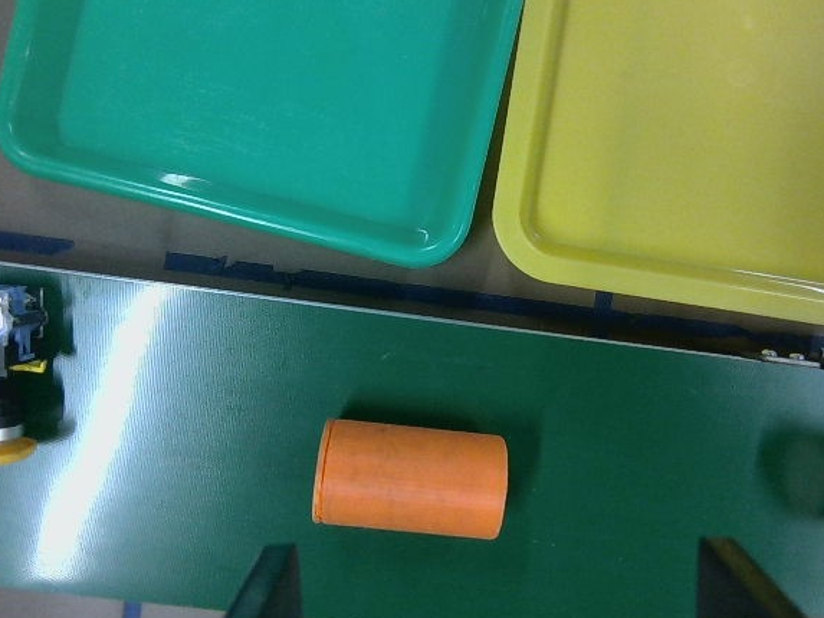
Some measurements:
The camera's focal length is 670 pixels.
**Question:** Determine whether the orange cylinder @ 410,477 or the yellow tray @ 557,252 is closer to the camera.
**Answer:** That would be the orange cylinder.

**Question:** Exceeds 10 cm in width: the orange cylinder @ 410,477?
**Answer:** no

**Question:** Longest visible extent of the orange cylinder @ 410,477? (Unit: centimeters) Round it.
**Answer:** close to 8 cm

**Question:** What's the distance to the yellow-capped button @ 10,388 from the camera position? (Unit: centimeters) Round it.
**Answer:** Roughly 29 cm from the viewpoint.

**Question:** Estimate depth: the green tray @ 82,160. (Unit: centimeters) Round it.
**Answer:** Depth: 35 cm.

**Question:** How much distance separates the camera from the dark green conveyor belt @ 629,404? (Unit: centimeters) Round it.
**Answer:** Roughly 32 cm.

